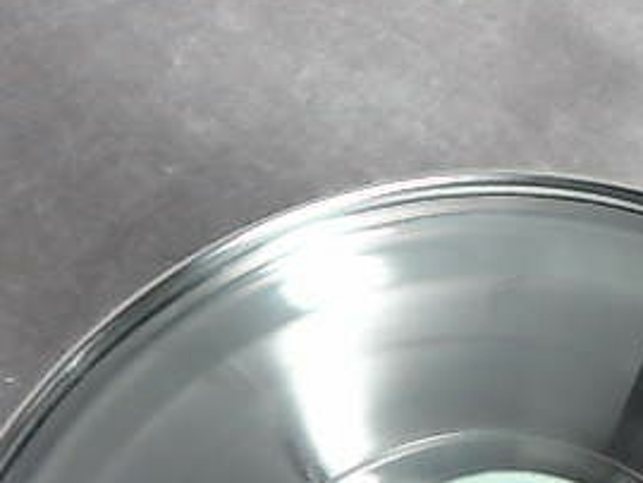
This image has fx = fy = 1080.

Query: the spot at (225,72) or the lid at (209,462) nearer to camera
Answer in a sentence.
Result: Between the spot at (225,72) and the lid at (209,462), the one that comes first in depth is the lid at (209,462).
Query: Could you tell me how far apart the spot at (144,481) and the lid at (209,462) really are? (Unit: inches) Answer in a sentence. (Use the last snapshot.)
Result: The distance separating the spot at (144,481) and the lid at (209,462) is roughly 0.4 in.
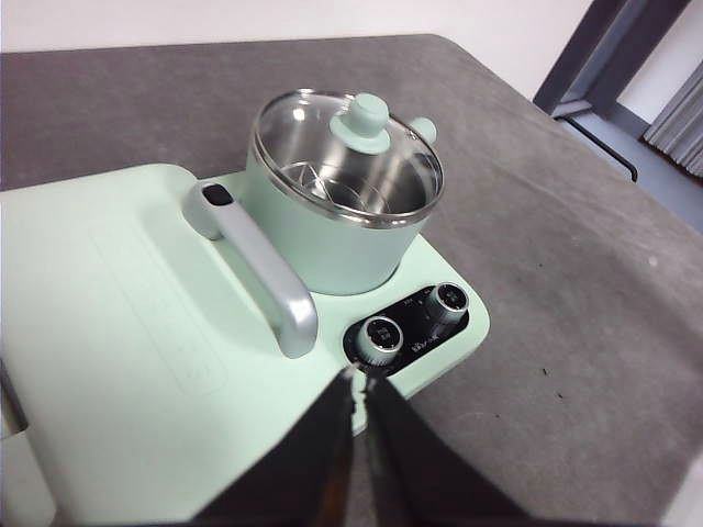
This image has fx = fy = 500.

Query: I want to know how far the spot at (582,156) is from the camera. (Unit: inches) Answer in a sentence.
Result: Relative to the camera, the spot at (582,156) sits at a depth of 34.5 in.
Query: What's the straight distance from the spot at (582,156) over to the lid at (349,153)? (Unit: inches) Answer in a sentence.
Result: The direct distance between the spot at (582,156) and the lid at (349,153) works out to 24.5 in.
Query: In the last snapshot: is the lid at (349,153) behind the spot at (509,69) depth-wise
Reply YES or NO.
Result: NO
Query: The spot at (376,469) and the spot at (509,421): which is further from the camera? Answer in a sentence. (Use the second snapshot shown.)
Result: Given the spot at (376,469) and the spot at (509,421), the farther one from the lens is the spot at (509,421).
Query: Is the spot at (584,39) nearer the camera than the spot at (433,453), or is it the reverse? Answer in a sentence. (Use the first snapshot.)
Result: Of the two, the spot at (584,39) and the spot at (433,453), the one nearest the camera is the spot at (433,453).
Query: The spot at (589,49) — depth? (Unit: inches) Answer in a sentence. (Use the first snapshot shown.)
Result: From where the picture was taken, the spot at (589,49) is about 14.2 in away.
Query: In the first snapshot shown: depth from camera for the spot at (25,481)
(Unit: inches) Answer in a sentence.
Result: From where the picture was taken, the spot at (25,481) is about 6.4 in away.
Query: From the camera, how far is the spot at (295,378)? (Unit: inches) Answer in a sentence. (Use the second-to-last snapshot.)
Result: As far as I can tell, the spot at (295,378) is 6.8 in from the camera.
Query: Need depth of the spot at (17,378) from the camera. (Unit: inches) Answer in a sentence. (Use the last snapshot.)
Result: As far as I can tell, the spot at (17,378) is 10.4 in from the camera.
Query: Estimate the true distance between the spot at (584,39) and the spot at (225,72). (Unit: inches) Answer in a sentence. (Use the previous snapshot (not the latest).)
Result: Taking depth into account, the spot at (584,39) and the spot at (225,72) are 4.7 in apart.
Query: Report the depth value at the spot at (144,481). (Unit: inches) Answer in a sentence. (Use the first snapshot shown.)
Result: Measured from the camera, the spot at (144,481) is 6.7 in away.
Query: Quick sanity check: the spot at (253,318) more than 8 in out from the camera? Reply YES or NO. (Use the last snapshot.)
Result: YES
